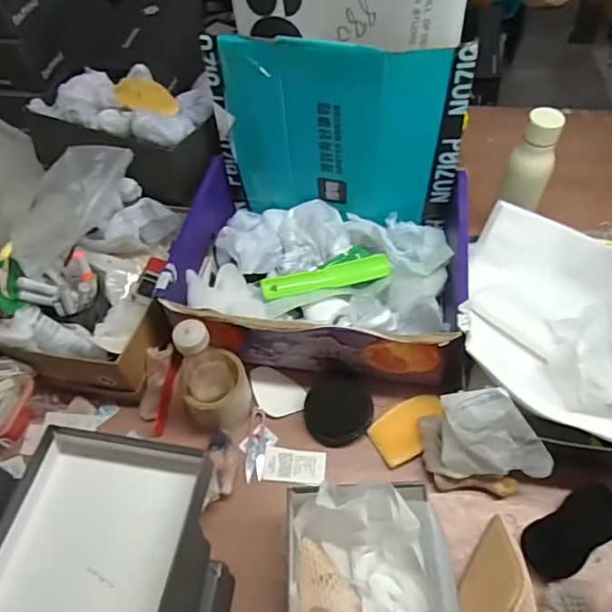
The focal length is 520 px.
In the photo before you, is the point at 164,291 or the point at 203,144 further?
the point at 203,144

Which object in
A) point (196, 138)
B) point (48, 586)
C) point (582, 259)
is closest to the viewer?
point (48, 586)

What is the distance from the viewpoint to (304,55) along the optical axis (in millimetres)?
664

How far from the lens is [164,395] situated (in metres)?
0.743

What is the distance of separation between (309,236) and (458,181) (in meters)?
0.238

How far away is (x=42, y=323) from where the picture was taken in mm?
716

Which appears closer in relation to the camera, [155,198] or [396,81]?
[396,81]

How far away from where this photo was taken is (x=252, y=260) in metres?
0.786

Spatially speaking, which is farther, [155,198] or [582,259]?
[155,198]

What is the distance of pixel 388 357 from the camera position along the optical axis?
0.695 m

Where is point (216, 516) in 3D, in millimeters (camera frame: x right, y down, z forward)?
(-111, 261, 642)

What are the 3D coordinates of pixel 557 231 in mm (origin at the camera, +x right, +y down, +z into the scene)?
(353, -104, 726)

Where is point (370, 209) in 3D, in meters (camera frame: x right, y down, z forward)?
(0.103, -0.154, 0.824)

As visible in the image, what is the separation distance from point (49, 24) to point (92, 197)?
40.8cm

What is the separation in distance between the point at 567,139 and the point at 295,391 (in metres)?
0.787

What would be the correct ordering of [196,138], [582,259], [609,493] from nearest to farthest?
1. [609,493]
2. [582,259]
3. [196,138]

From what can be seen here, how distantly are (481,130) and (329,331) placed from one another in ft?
2.207

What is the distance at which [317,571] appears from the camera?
0.554 m

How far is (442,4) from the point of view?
1.899 feet

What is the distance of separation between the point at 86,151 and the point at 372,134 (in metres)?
0.421

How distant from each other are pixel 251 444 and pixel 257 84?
19.42 inches

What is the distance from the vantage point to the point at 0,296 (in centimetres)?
69.6

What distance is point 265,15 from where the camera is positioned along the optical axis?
0.643 m
